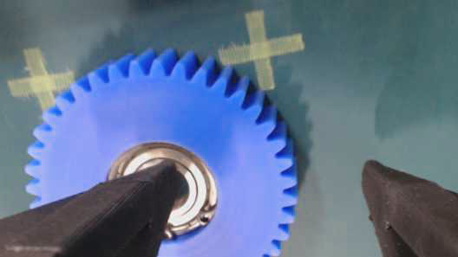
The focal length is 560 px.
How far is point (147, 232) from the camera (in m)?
0.132
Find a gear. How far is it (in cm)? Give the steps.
Location: (145, 109)
Edge pixels: (72, 86), (271, 256)
Size in pixels = sqrt((271 - 72)^2 + (256 - 86)^2) = 262 px
Actual size: about 8.1 cm
Depth = focal length * actual size / size in pixels = 560 * 8.1 / 262 = 17.3 cm
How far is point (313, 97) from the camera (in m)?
0.184
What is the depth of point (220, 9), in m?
0.174
